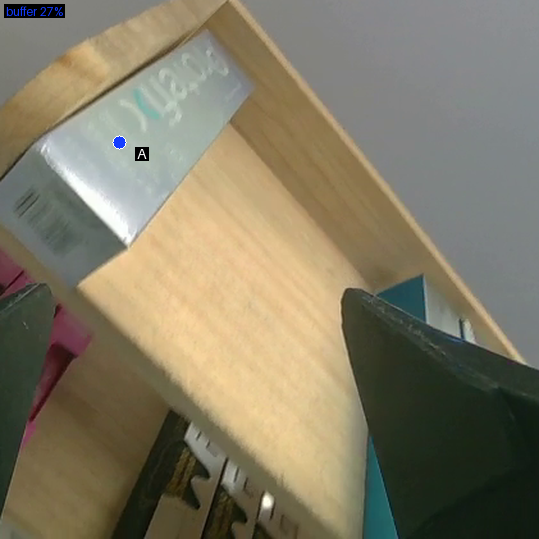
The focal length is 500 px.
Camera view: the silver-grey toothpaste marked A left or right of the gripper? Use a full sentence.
Aligning the TCP with the silver-grey toothpaste marked A requires a shift to the left.

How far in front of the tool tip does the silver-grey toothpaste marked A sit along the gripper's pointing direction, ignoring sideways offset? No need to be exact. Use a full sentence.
In the pointing direction, the distance still to close between the jaws and the silver-grey toothpaste marked A is 6 cm.

